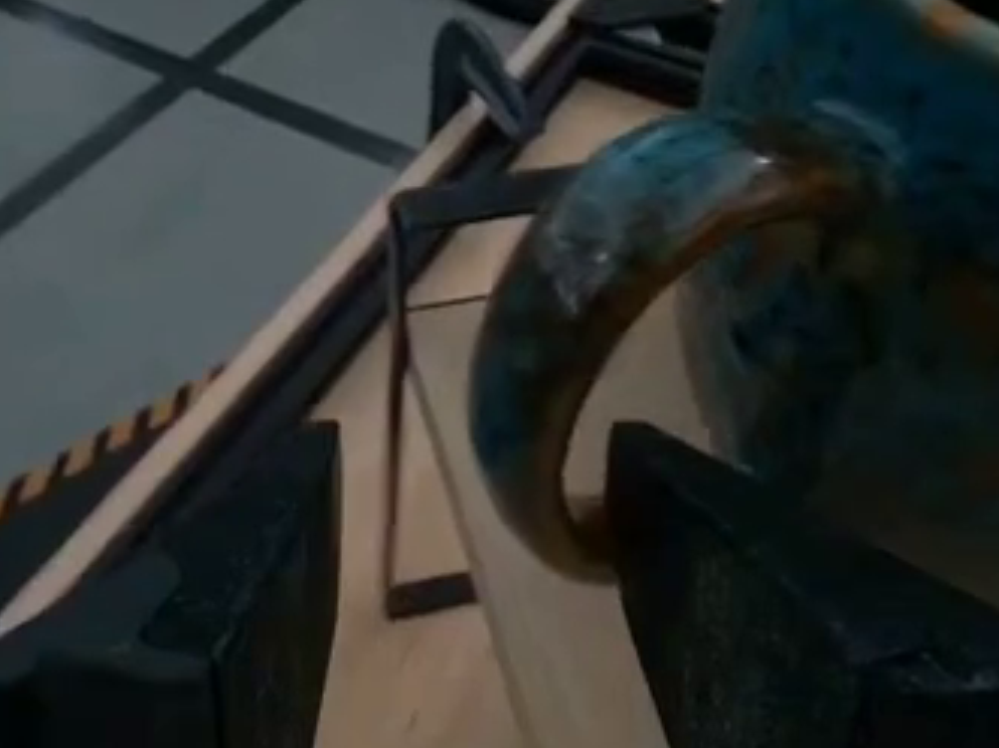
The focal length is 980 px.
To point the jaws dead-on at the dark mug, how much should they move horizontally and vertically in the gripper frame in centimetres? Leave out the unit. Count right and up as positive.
(4.1, 3.5)
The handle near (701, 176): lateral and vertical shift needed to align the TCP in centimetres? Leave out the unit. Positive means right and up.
(1.7, 3.6)
